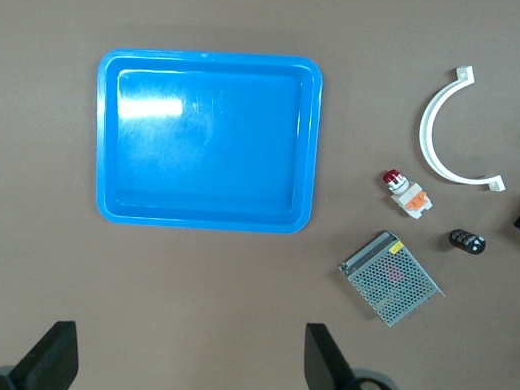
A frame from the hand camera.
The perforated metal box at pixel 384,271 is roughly 4 inches across.
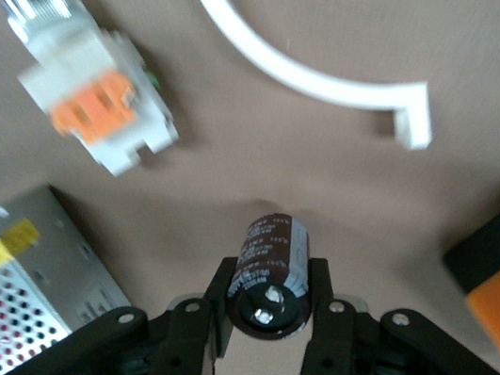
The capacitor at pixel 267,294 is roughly 1 inch across.
